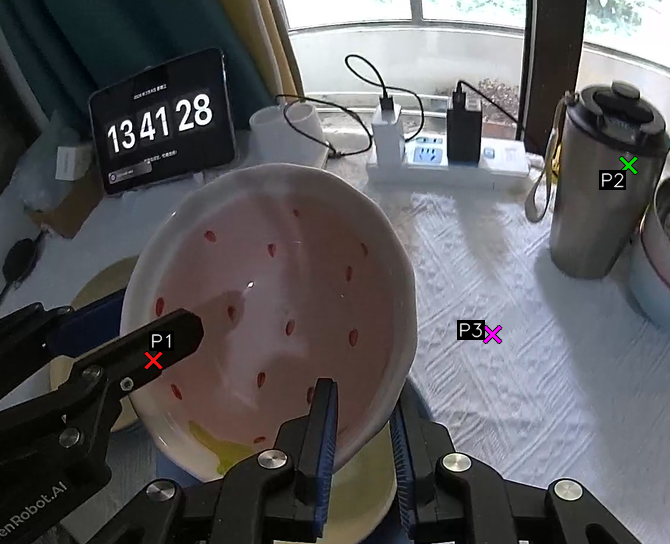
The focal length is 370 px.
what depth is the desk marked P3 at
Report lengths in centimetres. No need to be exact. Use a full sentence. The scene depth at the desk marked P3 is 27 cm.
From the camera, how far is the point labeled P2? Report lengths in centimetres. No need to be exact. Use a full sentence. Looking through the camera, the point labeled P2 is about 18 cm away.
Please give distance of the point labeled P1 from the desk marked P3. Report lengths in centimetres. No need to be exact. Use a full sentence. Taking depth into account, the point labeled P1 and the desk marked P3 are 25 cm apart.
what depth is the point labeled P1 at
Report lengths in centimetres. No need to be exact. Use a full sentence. In camera coordinates, the point labeled P1 has a depth of 11 cm.
